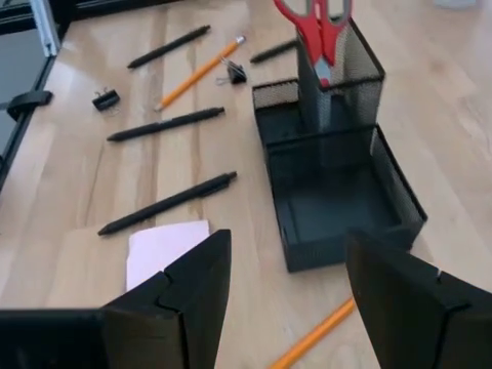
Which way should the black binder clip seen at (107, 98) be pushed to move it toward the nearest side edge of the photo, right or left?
Left.
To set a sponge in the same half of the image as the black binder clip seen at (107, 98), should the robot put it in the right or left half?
Left.
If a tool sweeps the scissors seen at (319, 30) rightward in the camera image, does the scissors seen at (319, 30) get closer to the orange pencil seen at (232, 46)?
No.
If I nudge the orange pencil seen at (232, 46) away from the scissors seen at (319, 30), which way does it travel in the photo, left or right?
Left.
